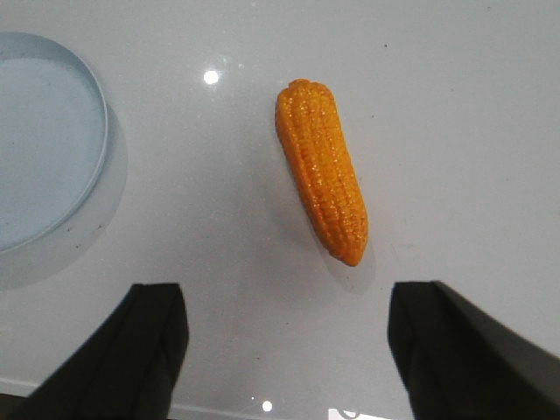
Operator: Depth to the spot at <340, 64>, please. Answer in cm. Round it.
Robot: Close to 36 cm.
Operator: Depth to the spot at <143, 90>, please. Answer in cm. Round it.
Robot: Close to 36 cm.
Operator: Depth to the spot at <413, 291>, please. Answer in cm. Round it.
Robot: Close to 10 cm.
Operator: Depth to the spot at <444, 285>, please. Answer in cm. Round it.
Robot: Close to 10 cm.
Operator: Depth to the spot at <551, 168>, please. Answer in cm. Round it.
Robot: Close to 32 cm.
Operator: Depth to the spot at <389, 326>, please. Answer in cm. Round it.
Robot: Close to 11 cm.
